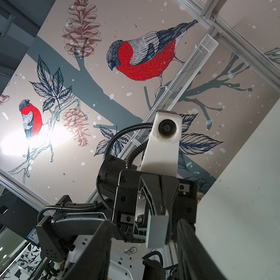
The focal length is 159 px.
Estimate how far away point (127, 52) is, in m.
0.666
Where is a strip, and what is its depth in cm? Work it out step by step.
Pixel: (157, 229)
Opposite edges: (155, 248), (158, 215)
Size in pixels = √((158 − 155)² + (248 − 215)²) = 33 px
Actual size ≈ 2.4 cm
Depth = focal length × actual size ÷ size in pixels = 159 × 2.4 ÷ 33 = 11.6 cm
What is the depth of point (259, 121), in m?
0.684
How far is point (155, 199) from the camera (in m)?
0.139
